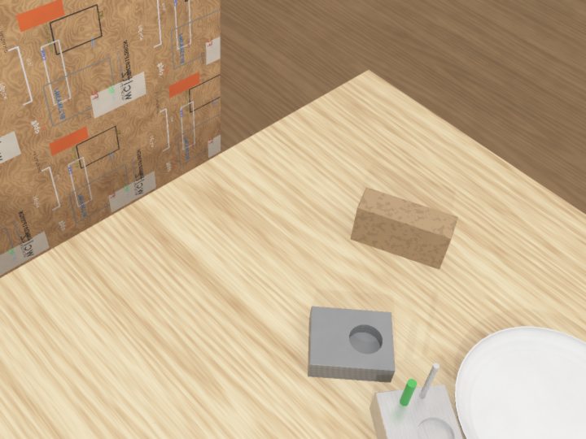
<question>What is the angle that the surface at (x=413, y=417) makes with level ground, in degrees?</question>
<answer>0</answer>
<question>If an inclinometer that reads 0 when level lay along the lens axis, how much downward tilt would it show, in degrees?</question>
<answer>49</answer>
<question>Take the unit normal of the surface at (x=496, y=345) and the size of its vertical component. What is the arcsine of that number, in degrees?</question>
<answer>53</answer>
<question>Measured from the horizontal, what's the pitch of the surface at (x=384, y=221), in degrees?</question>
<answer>89</answer>
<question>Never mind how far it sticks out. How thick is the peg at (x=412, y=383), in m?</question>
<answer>0.007</answer>
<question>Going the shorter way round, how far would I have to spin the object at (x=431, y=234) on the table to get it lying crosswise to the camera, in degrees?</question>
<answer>21</answer>
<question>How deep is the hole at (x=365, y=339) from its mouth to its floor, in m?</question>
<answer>0.011</answer>
